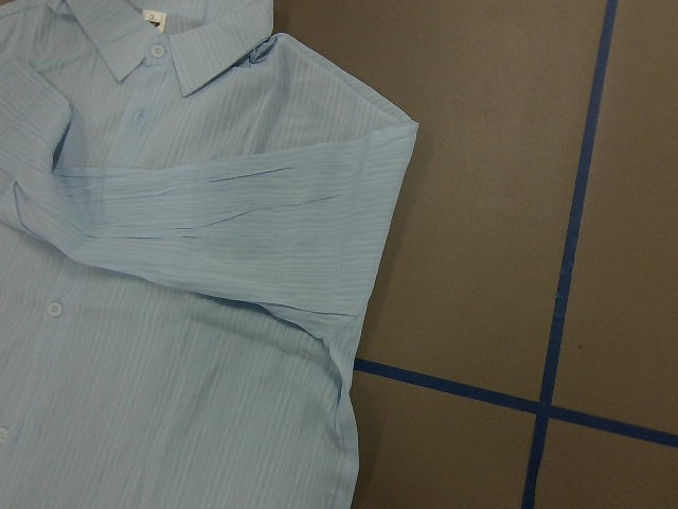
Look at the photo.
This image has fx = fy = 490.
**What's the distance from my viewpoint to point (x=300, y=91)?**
approximately 45.8 cm

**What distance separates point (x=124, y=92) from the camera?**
approximately 46.4 cm

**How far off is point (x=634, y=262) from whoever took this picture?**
approximately 41.8 cm

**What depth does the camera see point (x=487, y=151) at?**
approximately 44.1 cm

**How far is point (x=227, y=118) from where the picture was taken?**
approximately 45.5 cm

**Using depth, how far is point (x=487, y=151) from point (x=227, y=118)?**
approximately 24.1 cm

